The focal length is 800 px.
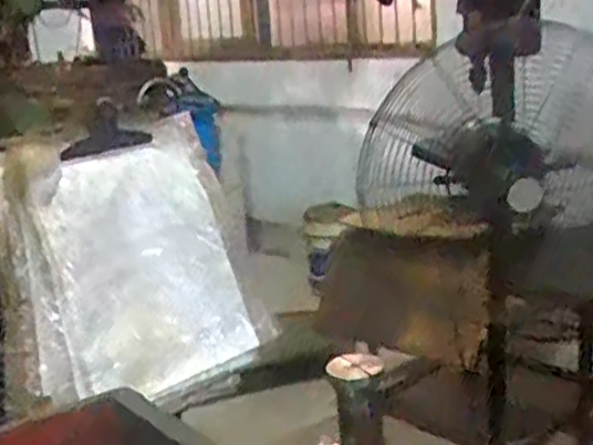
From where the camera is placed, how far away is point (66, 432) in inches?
30.65

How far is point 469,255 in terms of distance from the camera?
1878 millimetres

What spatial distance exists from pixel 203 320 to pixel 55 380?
0.175 metres

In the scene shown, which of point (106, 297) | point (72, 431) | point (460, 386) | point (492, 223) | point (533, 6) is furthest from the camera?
point (533, 6)

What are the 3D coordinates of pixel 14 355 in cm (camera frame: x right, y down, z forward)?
(-29.1, 13.8, 84.5)

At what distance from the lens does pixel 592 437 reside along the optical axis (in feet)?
7.893

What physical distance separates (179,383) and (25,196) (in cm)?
26.5

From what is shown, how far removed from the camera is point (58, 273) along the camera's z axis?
0.849m

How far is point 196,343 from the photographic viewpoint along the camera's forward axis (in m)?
0.932

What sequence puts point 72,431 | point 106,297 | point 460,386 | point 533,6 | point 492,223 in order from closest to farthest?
point 72,431, point 106,297, point 492,223, point 460,386, point 533,6

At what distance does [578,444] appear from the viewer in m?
2.456

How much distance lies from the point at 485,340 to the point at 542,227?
369 mm

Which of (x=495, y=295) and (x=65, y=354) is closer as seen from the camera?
(x=65, y=354)

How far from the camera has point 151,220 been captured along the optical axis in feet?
3.029

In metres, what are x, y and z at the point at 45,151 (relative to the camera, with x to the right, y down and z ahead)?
(-0.270, -0.077, 0.877)

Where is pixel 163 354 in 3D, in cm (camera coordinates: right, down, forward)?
(-14.9, 14.8, 90.3)

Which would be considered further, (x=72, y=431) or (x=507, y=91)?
(x=507, y=91)

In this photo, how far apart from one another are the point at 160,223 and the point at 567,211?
0.872 m

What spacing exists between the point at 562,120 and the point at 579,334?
594mm

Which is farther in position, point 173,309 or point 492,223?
point 492,223

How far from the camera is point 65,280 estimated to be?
2.798 ft

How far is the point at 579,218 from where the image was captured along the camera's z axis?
145.8cm

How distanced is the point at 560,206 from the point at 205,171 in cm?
79.4
